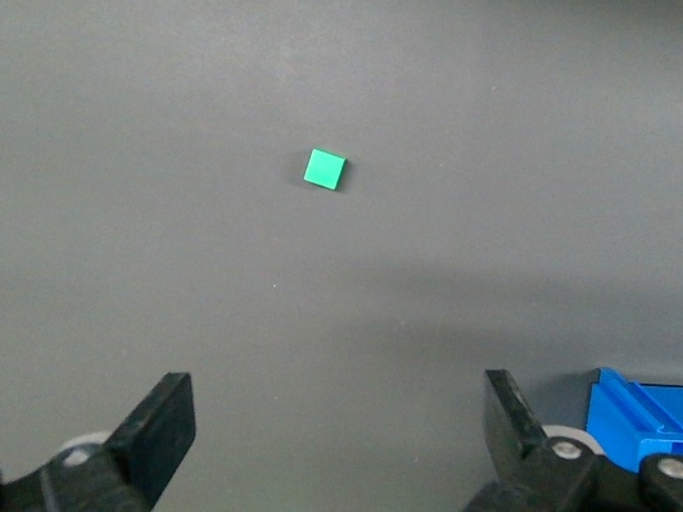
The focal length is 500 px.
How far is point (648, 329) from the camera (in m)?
0.592
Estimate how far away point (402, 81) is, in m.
0.553
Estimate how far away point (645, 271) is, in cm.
58.2
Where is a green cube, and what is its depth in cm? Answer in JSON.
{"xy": [325, 166], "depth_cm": 54.4}
